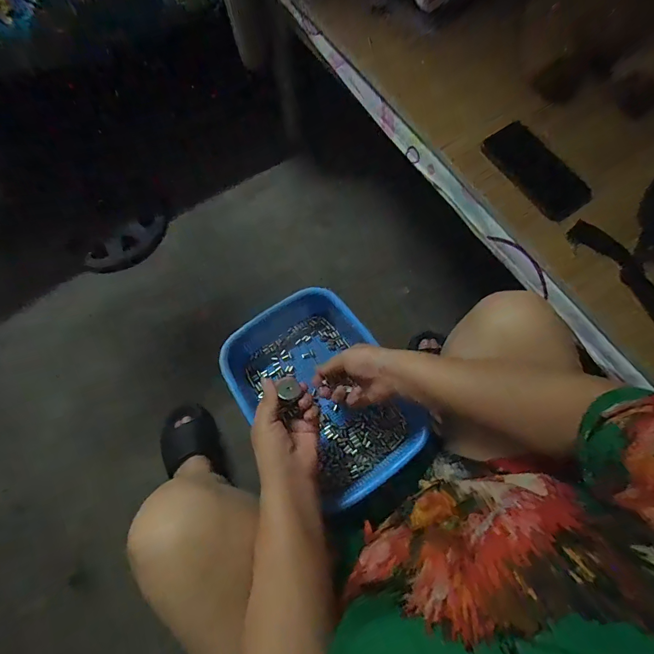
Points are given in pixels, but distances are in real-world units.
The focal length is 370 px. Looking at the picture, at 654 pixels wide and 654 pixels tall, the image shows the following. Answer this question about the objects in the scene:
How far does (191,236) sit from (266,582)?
0.888m

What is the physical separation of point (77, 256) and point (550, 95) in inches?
42.59

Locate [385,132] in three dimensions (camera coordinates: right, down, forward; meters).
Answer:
(0.103, -0.345, 0.655)

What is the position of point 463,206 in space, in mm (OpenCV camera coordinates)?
(214, -189, 579)

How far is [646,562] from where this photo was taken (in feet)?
0.638

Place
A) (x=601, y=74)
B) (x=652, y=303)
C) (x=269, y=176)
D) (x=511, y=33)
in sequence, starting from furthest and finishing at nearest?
(x=269, y=176) → (x=511, y=33) → (x=601, y=74) → (x=652, y=303)

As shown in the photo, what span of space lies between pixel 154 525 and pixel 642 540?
1.254 feet

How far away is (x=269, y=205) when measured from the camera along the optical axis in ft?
3.358

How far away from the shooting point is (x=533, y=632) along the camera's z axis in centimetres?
18.9

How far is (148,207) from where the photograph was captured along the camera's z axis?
3.308 feet

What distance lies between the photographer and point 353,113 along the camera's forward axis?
0.879 meters

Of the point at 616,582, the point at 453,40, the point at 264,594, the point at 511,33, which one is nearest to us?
the point at 616,582

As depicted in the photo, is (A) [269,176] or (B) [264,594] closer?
(B) [264,594]

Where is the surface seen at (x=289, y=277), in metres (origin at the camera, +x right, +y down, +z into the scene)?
(-0.108, -0.140, 1.047)

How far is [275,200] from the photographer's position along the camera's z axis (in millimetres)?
1021

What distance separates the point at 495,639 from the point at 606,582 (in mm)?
65

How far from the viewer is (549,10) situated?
0.547m

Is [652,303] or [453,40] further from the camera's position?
[453,40]

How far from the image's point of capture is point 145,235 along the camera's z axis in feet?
3.296

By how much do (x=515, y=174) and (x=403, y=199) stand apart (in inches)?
14.19

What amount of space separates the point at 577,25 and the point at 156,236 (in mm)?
986

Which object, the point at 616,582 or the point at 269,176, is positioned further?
the point at 269,176

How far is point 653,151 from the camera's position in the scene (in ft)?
1.668
